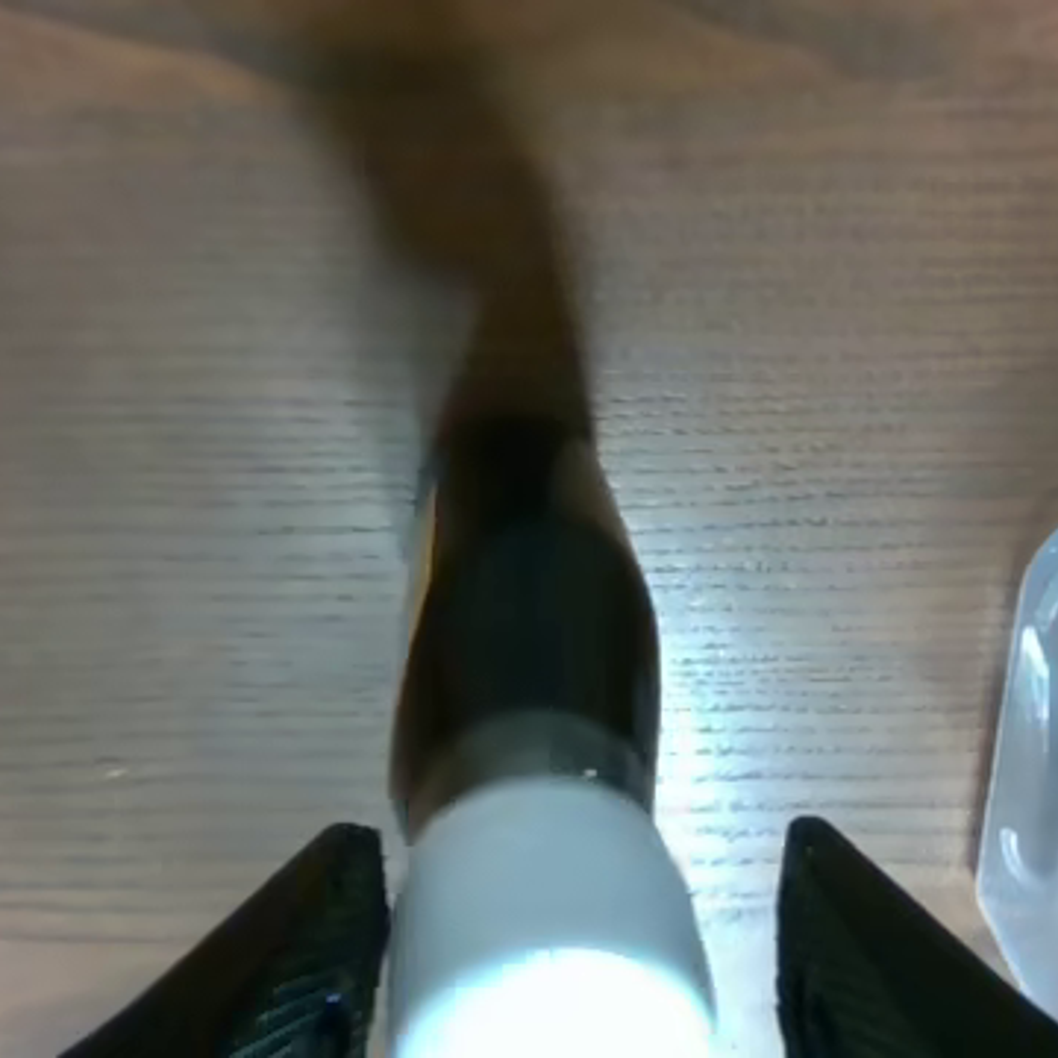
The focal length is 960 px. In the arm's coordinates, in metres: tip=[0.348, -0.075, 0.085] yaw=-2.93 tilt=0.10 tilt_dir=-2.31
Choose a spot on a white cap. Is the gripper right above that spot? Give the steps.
White cap: at (545, 968)
Going straight down, the gripper lands at: (510, 517)
Gap right in the image ≈ -0.001 m
Gap up in the image ≈ 0.009 m (measured parallel to the ground, though from here the point appears below the landing spot)
Image right, in the arm's axes = (cos(yaw), sin(yaw)) = (cos(-2.93), sin(-2.93)) = (-0.978, -0.210)
Image up, in the arm's axes = (-sin(yaw), cos(yaw)) = (0.210, -0.978)
Move = gap right · image right + gap up · image up = -0.001 · (-0.978, -0.210) + 0.009 · (0.210, -0.978) = (0.003, -0.009) m
New position = tip + move = (0.348, -0.075) + (0.003, -0.009) = (0.351, -0.084) m
Length of the move = √(0.003² + (-0.009)²) = 0.009 m
Lined up (within 0.02 m)? 0.009 < 0.02, so yes
